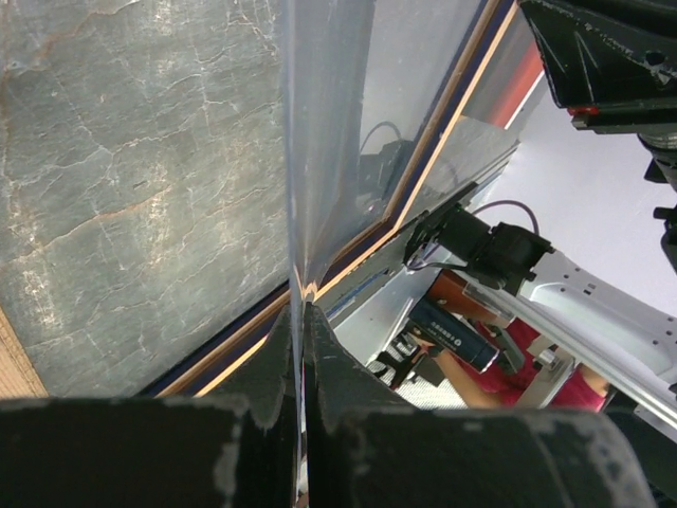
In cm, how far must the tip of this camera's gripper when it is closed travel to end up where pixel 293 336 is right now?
3.8

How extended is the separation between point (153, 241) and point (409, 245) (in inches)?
17.82

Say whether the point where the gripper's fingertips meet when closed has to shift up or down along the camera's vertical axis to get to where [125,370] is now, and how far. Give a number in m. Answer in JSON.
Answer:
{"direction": "down", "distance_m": 0.045}

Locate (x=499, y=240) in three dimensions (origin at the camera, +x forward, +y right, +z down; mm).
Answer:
(629, 215, -18)

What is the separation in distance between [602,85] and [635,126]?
34 mm

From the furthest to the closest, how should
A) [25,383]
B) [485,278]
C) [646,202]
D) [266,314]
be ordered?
[646,202] > [485,278] > [266,314] > [25,383]

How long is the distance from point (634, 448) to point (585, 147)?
0.691m

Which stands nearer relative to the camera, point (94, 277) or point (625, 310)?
point (94, 277)

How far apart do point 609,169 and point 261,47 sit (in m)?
0.813

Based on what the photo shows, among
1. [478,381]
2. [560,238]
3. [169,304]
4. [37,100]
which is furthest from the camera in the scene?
[478,381]

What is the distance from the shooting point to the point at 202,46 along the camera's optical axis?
15.4 centimetres

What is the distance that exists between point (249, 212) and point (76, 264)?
0.098 m

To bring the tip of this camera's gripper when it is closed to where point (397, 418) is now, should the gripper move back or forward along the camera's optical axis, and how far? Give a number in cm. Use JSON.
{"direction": "back", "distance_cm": 11.6}

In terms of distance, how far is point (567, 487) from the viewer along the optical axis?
0.101ft

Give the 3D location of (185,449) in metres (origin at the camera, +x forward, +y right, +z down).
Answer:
(0.031, -0.011, 0.014)

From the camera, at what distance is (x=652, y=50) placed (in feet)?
0.862

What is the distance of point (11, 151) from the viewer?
0.122 metres

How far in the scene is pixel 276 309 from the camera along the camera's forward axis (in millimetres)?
353

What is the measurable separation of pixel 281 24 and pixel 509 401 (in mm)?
1559

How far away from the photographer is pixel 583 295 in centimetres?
57.4

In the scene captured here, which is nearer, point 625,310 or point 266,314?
point 266,314

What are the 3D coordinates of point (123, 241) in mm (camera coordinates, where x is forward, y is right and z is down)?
(181, -88, -5)

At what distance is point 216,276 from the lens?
0.855ft

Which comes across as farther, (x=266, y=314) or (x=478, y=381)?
(x=478, y=381)

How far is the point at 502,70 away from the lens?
464mm

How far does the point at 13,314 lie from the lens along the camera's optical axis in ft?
0.515

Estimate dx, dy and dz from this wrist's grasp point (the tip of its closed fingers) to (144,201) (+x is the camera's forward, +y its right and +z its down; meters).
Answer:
(0.028, -0.065, -0.040)
